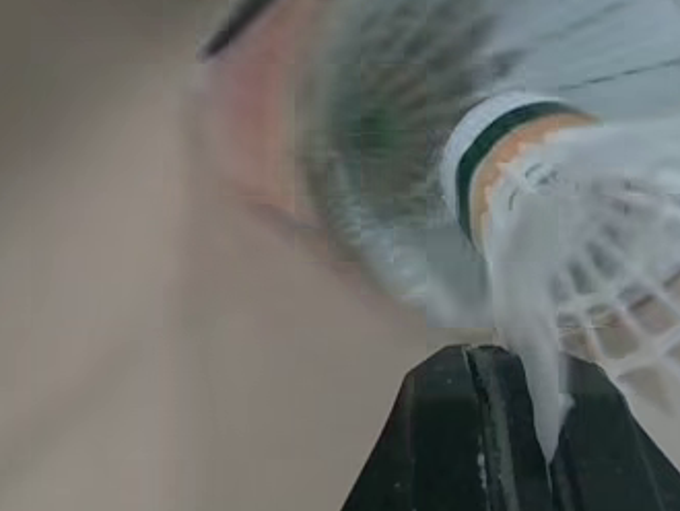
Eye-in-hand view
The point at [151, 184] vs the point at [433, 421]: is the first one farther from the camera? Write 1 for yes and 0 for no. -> 1
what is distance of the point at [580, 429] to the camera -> 6.8 centimeters.
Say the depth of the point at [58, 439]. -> I'd estimate 18.6 centimeters.
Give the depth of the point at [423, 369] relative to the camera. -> That's 8.1 centimeters.
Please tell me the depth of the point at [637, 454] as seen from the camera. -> The camera is 6.6 centimeters from the point at [637, 454].
